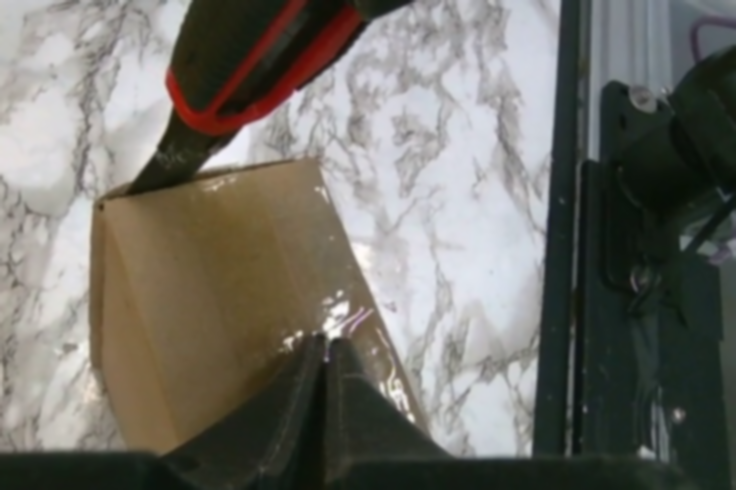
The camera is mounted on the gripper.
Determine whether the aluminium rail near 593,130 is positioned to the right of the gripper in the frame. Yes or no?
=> Yes
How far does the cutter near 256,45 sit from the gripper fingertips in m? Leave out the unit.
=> 0.075
